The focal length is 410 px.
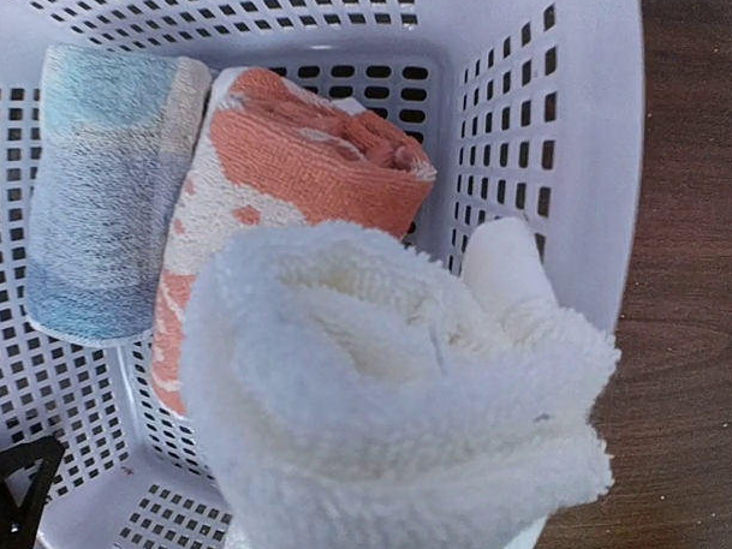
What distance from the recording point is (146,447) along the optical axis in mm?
259

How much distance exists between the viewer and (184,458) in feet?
0.824

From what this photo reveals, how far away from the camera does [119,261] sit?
5.96 inches

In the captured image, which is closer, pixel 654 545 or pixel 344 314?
pixel 344 314

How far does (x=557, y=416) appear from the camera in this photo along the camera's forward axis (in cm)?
6.0

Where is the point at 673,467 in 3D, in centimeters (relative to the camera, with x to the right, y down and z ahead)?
(18.6, 11.8, 17.8)

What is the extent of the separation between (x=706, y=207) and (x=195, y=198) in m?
0.222

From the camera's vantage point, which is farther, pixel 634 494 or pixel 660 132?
pixel 634 494

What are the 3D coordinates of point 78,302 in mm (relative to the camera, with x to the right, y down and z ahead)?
(-128, 13, 151)

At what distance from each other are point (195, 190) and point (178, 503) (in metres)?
0.223

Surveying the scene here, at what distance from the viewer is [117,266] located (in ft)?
0.497

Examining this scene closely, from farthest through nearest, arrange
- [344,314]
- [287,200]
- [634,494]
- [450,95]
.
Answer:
[634,494]
[450,95]
[287,200]
[344,314]

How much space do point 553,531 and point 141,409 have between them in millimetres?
290

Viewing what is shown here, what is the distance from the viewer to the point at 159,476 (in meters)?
0.248

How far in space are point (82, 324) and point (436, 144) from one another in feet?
0.589

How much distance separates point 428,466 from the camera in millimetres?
54

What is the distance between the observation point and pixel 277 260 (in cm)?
6.6

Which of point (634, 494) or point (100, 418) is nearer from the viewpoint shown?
point (634, 494)

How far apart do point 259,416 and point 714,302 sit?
8.49 inches

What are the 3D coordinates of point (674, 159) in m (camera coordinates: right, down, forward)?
(0.141, -0.053, 0.144)

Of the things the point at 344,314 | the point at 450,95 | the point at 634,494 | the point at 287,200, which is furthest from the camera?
the point at 634,494

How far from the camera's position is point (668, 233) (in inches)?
6.03

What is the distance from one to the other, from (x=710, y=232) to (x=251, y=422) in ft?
0.686
